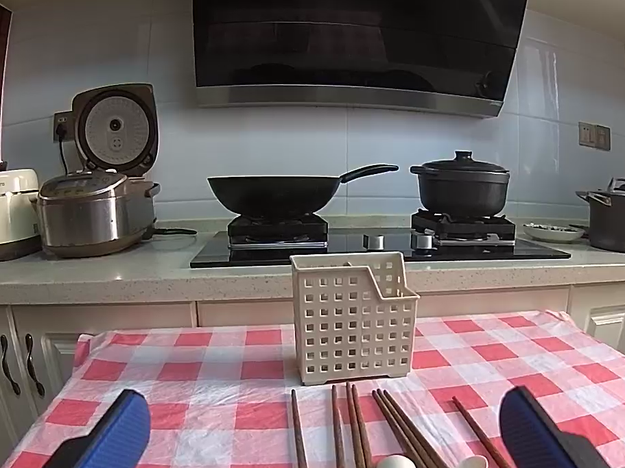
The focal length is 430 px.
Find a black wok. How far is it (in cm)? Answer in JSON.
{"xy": [272, 199], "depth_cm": 87.2}
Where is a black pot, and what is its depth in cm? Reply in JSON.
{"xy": [462, 187], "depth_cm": 92.7}
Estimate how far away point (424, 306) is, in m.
0.745
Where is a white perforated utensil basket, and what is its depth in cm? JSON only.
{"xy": [352, 301], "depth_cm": 49.4}
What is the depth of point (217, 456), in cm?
36.6
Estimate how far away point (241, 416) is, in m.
0.440
